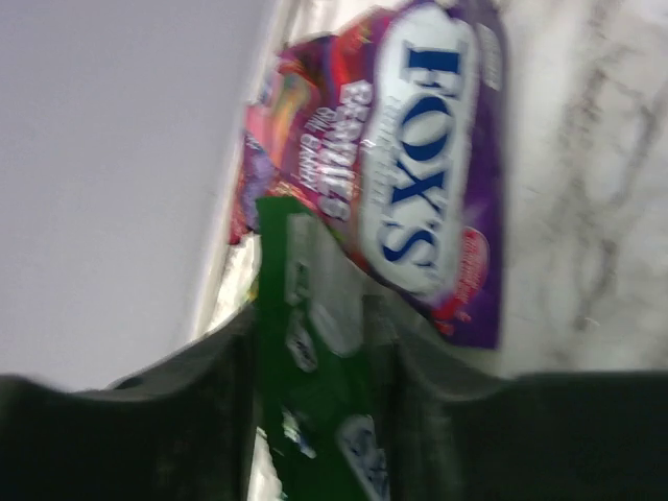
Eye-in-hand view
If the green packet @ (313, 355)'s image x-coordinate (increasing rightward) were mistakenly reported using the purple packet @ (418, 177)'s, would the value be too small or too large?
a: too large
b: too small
a
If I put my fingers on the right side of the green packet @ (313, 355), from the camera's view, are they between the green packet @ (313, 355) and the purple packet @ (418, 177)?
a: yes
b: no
a
